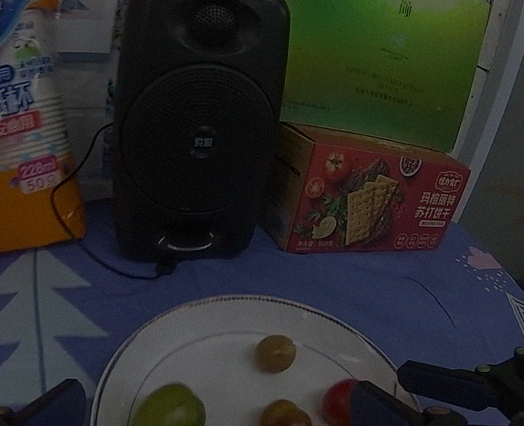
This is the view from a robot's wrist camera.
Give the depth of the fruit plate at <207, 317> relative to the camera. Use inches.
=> Its depth is about 10.6 inches.
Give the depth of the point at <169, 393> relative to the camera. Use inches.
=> Close to 7.7 inches.
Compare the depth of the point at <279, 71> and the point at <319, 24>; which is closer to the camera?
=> The point at <279, 71> is closest.
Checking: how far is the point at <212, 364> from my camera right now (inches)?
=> Somewhere near 10.0 inches.
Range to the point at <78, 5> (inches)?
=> It's roughly 12.3 inches from the lens.
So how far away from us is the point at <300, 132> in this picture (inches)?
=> Around 14.3 inches.
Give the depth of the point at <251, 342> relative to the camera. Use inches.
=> It's roughly 10.8 inches from the lens.
